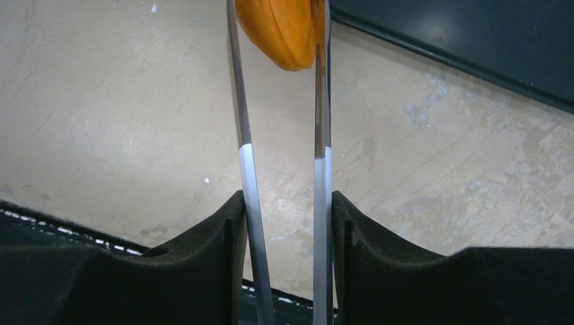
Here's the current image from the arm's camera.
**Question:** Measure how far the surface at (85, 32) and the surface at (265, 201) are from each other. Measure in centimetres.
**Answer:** That's roughly 22.8 centimetres.

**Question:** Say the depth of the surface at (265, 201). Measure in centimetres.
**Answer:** Approximately 31.4 centimetres.

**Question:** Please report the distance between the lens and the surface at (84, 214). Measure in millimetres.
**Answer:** 302 millimetres from the camera.

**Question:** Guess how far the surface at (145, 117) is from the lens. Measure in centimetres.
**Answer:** Estimated at 28.1 centimetres.

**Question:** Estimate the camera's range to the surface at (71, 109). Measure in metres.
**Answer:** 0.273 metres, roughly.

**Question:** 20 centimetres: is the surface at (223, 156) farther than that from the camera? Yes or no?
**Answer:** yes

